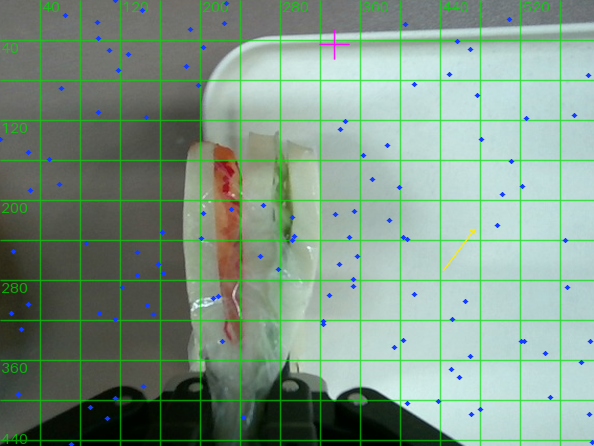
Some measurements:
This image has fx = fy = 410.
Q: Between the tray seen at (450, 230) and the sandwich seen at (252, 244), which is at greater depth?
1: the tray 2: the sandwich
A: 1
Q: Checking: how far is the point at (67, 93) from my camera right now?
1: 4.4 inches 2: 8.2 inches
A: 2
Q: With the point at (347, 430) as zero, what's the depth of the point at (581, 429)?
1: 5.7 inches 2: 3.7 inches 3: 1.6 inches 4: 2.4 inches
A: 1
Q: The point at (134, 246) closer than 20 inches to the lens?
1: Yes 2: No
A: 1
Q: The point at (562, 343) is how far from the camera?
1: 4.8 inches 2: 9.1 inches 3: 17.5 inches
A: 2
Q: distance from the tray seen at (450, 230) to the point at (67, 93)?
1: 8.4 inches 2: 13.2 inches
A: 1
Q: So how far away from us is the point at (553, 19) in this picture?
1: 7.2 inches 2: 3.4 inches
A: 1
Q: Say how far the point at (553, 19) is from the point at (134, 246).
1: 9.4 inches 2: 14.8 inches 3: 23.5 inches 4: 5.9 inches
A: 1
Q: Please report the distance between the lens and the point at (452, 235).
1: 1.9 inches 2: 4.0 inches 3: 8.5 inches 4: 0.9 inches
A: 3
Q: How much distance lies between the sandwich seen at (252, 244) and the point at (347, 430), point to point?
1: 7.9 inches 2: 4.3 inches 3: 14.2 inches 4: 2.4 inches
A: 4
